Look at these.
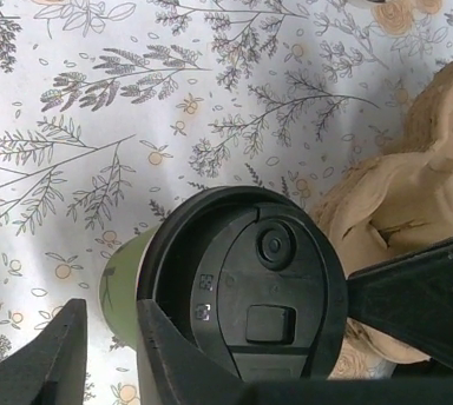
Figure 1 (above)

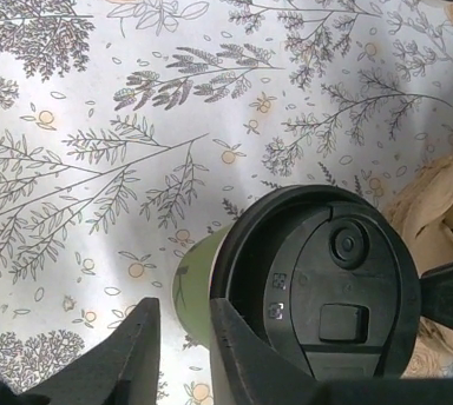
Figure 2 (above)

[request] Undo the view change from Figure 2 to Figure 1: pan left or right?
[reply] left
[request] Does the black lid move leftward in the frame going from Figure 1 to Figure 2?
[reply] no
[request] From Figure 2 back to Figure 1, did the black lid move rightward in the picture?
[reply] no
